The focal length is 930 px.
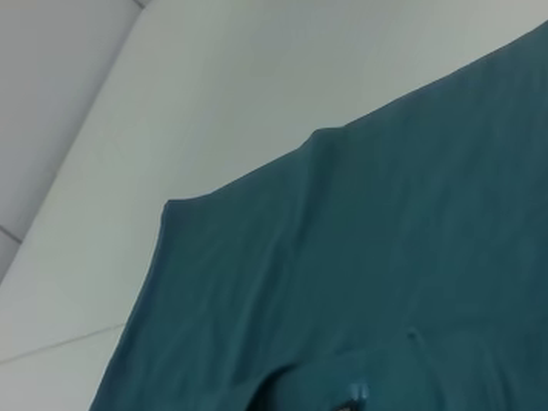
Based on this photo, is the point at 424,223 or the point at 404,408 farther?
the point at 424,223

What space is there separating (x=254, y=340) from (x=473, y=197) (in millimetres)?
165

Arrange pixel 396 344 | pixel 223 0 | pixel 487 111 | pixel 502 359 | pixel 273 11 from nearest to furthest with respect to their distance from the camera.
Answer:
pixel 502 359 → pixel 396 344 → pixel 487 111 → pixel 273 11 → pixel 223 0

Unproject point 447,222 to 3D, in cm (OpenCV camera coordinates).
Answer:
(9.7, 1.0, 52.5)

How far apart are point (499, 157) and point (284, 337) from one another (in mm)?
165

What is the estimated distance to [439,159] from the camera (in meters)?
0.569

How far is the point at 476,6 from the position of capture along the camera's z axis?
655 mm

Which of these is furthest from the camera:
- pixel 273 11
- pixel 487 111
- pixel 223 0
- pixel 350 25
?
pixel 223 0

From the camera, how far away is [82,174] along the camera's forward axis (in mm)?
1070

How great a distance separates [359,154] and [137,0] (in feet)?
2.509

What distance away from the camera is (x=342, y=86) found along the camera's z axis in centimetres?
72.9

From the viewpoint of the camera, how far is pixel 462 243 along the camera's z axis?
1.652 feet

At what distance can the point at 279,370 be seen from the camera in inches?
21.42

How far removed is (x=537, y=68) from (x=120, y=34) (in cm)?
83.3

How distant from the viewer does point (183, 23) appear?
114.2 cm

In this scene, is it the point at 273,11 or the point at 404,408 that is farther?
the point at 273,11

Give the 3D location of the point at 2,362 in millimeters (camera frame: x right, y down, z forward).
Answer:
(-265, 153, 897)

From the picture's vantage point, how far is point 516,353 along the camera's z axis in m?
0.425

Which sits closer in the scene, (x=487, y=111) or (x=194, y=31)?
(x=487, y=111)

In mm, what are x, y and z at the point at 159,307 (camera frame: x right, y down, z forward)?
(-88, 78, 711)

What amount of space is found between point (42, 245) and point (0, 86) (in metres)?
0.248

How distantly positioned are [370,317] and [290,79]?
33.8 cm

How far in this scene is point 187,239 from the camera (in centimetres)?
74.8
